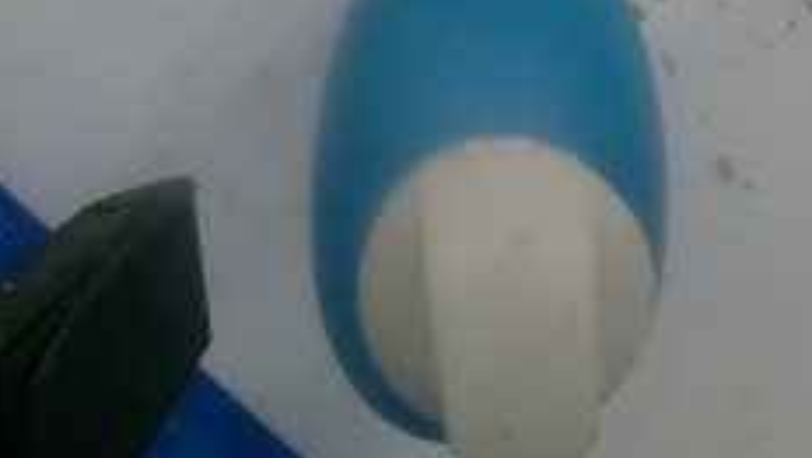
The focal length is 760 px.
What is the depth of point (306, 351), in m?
0.278
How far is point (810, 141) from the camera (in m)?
0.273
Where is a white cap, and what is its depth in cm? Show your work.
Position in the image: (509, 274)
Endpoints: (410, 401), (615, 196)
Size in the image = √((615 − 410)² + (401 − 196)²) = 290 px
Physical size ≈ 3.1 cm
Depth = focal length × physical size / size in the image = 760 × 3.1 / 290 = 8.1 cm
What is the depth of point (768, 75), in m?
0.269
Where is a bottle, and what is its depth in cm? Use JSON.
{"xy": [491, 176], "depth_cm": 8.1}
